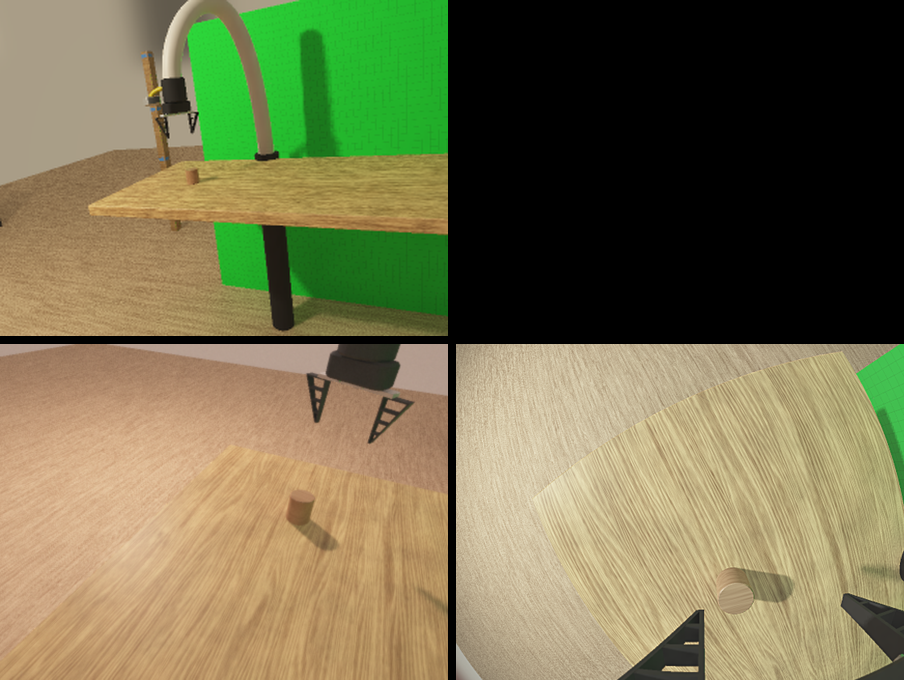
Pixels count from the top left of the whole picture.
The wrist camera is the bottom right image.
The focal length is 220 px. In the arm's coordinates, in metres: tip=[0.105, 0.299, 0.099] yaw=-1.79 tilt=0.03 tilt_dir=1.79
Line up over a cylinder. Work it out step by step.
Cylinder: at (734, 591)
Going straight down, the gripper lands at: (742, 543)
Error right in the picture ≈ -0.014 m
Error up in the picture ≈ -0.039 m
Picture right, in the arm's axes = (cos(yaw), sin(yaw)) = (cos(-1.79), sin(-1.79)) = (-0.217, -0.976)
Picture up, in the arm's axes = (-sin(yaw), cos(yaw)) = (0.976, -0.217)
Move = error right × picture right + error up × picture up = -0.014 × (-0.217, -0.976) + (-0.039) × (0.976, -0.217) = (-0.035, 0.022) m
Goal = tip + move = (0.105, 0.299) + (-0.035, 0.022) = (0.070, 0.321) m
Length of the move = √((-0.035)² + 0.022²) = 0.041 m
Lined up to begin with (within 0.02 m)? 0.041 ≥ 0.02, so no
